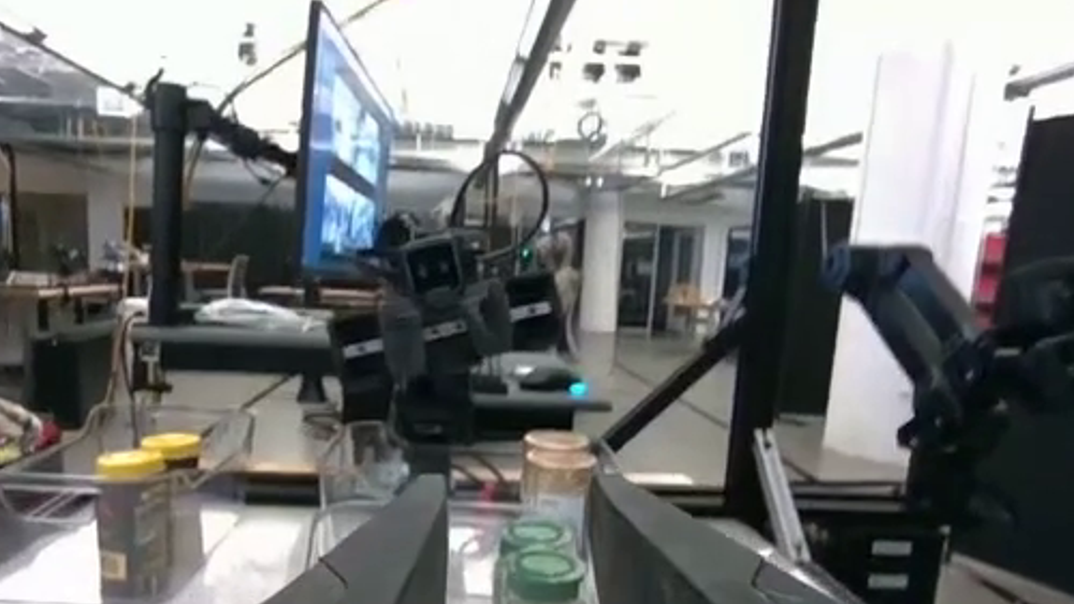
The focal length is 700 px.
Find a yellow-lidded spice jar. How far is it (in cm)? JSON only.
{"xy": [134, 491], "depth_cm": 52.7}
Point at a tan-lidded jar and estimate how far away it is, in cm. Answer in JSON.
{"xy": [568, 441], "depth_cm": 62.3}
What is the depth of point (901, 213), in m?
3.602
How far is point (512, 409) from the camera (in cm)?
113.6
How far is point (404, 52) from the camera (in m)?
4.324
